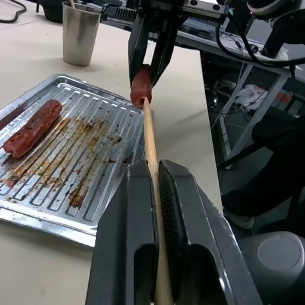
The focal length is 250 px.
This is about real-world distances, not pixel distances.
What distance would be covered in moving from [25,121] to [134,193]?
0.202 metres

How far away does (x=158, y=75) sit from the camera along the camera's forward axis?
0.264 m

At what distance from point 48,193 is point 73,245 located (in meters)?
0.045

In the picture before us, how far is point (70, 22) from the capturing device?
366 millimetres

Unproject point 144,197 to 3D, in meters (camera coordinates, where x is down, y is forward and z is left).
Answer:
(0.013, 0.070, 0.002)

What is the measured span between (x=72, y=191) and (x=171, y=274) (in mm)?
135

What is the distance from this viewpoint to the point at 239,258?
0.195ft

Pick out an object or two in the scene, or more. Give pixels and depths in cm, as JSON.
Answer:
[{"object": "skewer", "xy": [147, 137], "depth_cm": 14.6}]

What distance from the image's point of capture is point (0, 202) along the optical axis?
0.155 meters

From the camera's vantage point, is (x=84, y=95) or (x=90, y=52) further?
(x=90, y=52)

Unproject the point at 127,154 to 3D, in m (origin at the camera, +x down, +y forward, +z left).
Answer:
(0.003, 0.240, 0.024)

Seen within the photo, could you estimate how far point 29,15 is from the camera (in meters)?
0.583

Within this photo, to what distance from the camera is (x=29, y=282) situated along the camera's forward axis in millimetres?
126

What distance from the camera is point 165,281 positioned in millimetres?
67

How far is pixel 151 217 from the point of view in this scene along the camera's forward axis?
6.4 cm

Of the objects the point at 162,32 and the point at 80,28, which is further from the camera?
the point at 80,28

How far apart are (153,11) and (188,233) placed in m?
0.220

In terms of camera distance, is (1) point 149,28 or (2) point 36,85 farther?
(2) point 36,85
